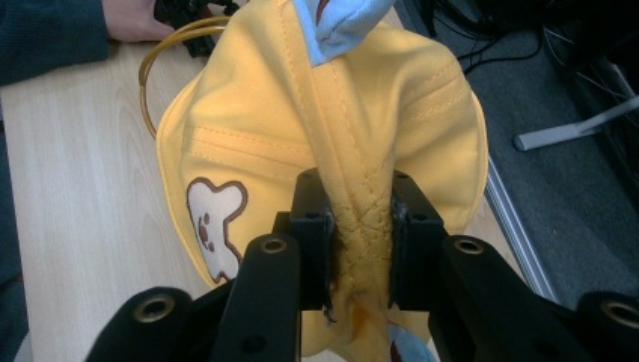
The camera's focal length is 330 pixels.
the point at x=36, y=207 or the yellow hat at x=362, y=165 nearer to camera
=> The yellow hat at x=362, y=165.
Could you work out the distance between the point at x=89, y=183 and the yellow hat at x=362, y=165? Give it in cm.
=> Estimated: 40.9 centimeters.
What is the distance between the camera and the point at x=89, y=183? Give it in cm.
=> It's about 38.4 centimeters away.
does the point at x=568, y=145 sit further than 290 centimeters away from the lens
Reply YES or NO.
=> NO
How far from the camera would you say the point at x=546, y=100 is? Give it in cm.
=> Looks like 152.5 centimeters.
